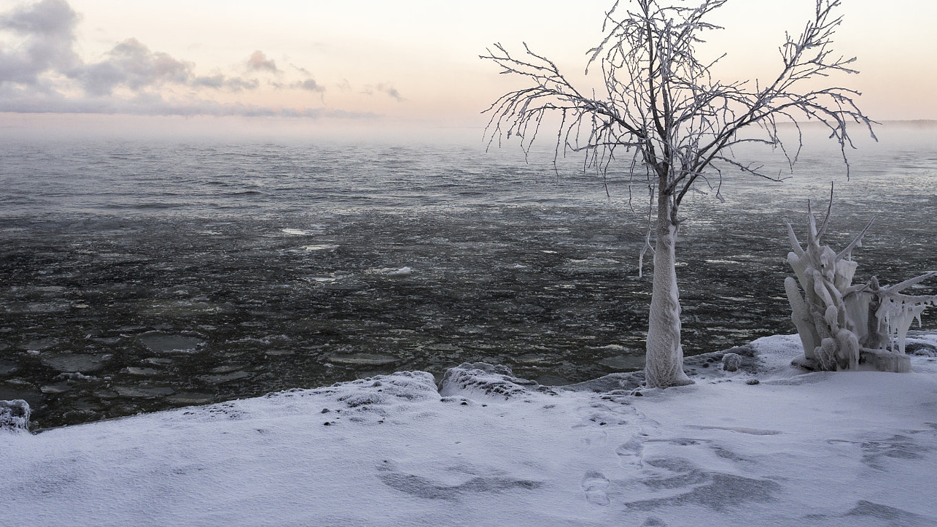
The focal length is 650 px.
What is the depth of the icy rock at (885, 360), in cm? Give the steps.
Opposite edges: (860, 358), (910, 362)
Real span ≈ 38.2 cm
Span in the image = sqrt((910 - 860)^2 + (362 - 358)^2) = 50 px
Depth = focal length * real span / span in the image = 650 * 38.2 / 50 = 496.6 cm
